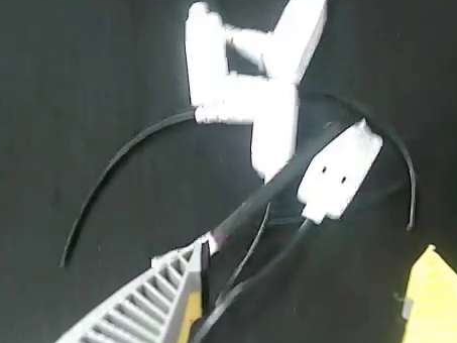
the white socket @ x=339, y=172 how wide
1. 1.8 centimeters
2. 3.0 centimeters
2
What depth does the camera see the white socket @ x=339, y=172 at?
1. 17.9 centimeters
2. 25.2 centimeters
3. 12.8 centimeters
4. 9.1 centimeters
2
